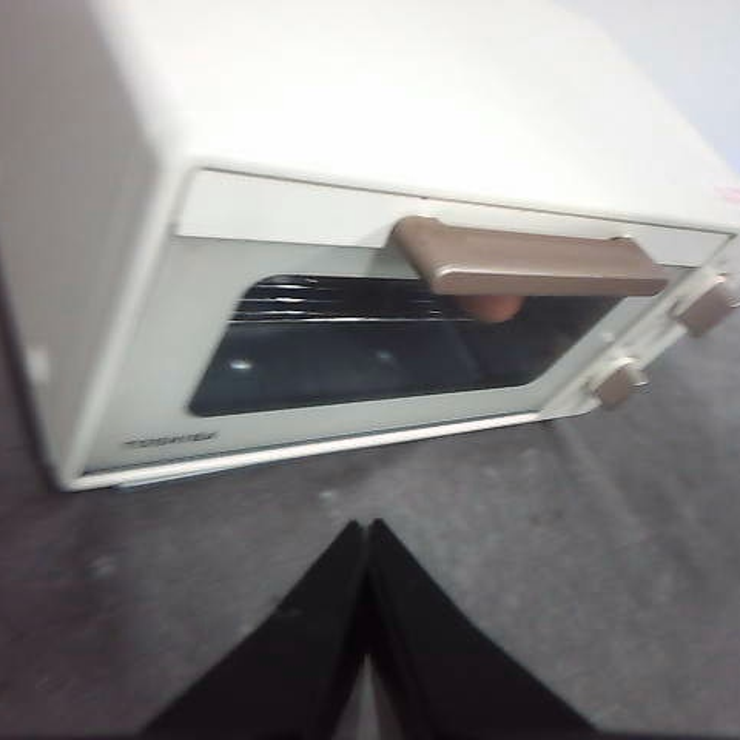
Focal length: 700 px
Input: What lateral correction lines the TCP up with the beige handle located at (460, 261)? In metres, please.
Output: About 0.03 m to the right.
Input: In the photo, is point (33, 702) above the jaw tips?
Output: No.
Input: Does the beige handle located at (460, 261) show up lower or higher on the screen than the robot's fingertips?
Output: In the shot, the beige handle located at (460, 261) appears higher than the robot's fingertips.
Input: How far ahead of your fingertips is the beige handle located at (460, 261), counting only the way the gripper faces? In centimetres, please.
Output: 12 cm.
